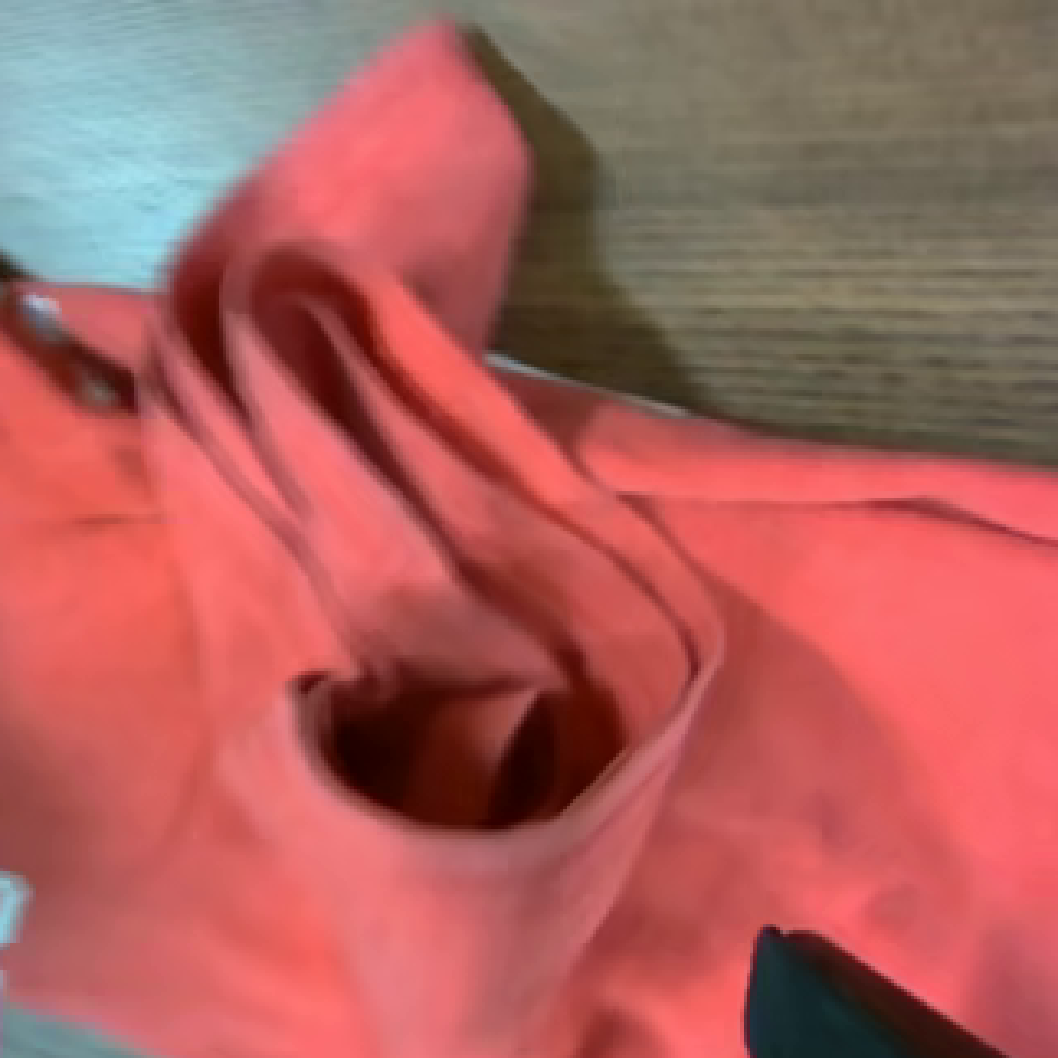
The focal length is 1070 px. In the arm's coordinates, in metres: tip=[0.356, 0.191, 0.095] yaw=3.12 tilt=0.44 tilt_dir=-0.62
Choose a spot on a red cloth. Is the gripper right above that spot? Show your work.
Red cloth: pixel (378, 676)
Where the gripper would land: (584, 712)
Gap right in the image ≈ -0.031 m
Gap up in the image ≈ 0.006 m
Image right, in the arm's axes = (cos(yaw), sin(yaw)) = (cos(3.12), sin(3.12)) = (-1.000, 0.022)
Image up, in the arm's axes = (-sin(yaw), cos(yaw)) = (-0.022, -1.000)
Move = gap right * image right + gap up * image up = -0.031 * (-1.000, 0.022) + 0.006 * (-0.022, -1.000) = (0.031, -0.007) m
Goal = tip + move = (0.356, 0.191) + (0.031, -0.007) = (0.387, 0.184) m
Distance to move = sqrt(0.031^2 + (-0.007)^2) = 0.032 m
Lined up (within 0.02 m)? 0.032 >= 0.02, so no
